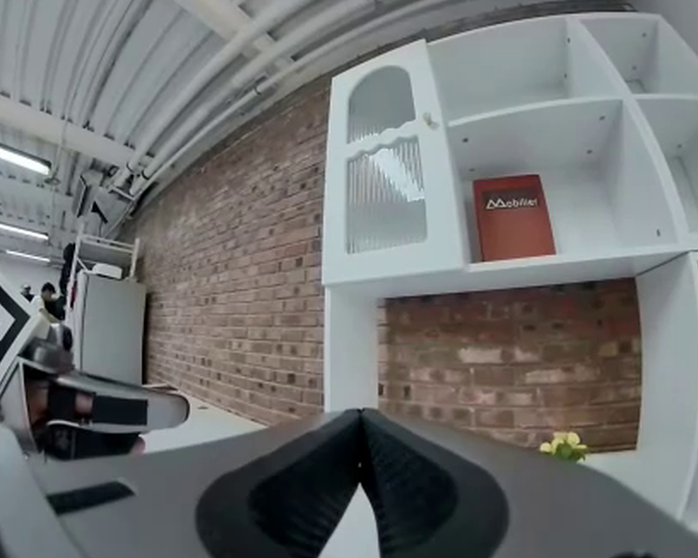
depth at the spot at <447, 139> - 47 cm
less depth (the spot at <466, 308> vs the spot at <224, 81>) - the spot at <466, 308>
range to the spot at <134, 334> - 179 cm
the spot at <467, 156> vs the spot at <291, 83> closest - the spot at <467, 156>
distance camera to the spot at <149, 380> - 180 cm
